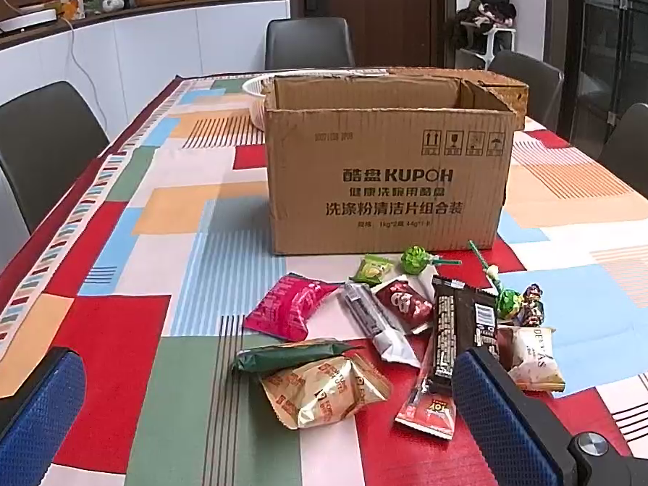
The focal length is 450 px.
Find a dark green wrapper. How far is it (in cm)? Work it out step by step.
Position in the image: (288, 356)
Edge pixels: (232, 365), (352, 346)
Apparent size = sqrt((352 - 232)^2 + (365 - 346)^2) = 121 px
Physical size: about 7.9 cm
Distance = focal length * physical size / apparent size = 450 * 7.9 / 121 = 29.4 cm
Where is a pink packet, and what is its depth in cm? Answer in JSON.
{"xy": [288, 304], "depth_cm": 34.6}
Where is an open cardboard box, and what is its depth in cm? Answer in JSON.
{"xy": [386, 174], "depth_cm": 39.0}
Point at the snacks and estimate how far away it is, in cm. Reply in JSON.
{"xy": [389, 333], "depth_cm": 31.8}
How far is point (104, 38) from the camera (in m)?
1.896
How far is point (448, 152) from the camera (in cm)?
37.2
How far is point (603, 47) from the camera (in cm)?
143.1
